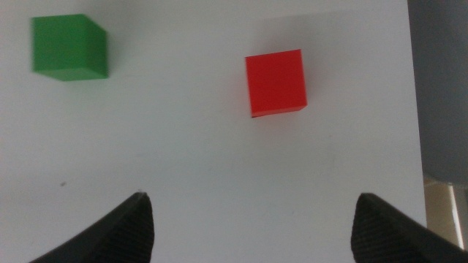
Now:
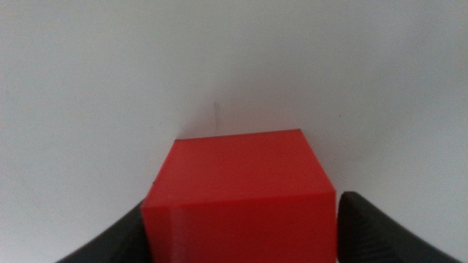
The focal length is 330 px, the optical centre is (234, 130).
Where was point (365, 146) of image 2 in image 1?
[325, 72]
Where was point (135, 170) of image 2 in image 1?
[230, 84]
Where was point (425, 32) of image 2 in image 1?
[341, 27]
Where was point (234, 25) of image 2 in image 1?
[271, 26]
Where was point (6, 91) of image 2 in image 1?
[184, 52]
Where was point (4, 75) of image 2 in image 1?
[185, 46]
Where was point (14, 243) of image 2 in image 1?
[173, 122]
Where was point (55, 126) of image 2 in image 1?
[201, 66]
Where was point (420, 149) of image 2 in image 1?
[348, 72]
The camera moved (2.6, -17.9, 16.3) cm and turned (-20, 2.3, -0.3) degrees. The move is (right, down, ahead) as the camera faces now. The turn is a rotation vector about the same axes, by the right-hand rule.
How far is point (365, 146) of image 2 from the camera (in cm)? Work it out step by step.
In image 1: (325, 72)
Lens distortion: small
Corrected for the turn = (325, 72) rotated by (20, -2.3, 0.3) degrees = (323, -58)
Parallax in y = -58 − 146 = -204 px
Pixels from centre = -58 − 130 = -188 px
Depth = (focal length × move down − pixels from centre × move ahead) ÷ parallax = (330 × (-17.9) − (-188) × 16.3) ÷ (-204) = (-5907 − (-3064.4)) ÷ (-204) = -2842.6 ÷ (-204) = 13.9 cm
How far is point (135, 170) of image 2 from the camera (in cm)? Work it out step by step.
In image 1: (230, 84)
Lens distortion: small
Corrected for the turn = (230, 84) rotated by (20, -2.3, 0.3) degrees = (216, -45)
Parallax in y = -45 − 170 = -215 px
Pixels from centre = -45 − 130 = -175 px
Depth = (focal length × move down − pixels from centre × move ahead) ÷ parallax = (330 × (-17.9) − (-175) × 16.3) ÷ (-215) = (-5907 − (-2852.5)) ÷ (-215) = -3054.5 ÷ (-215) = 14.2 cm
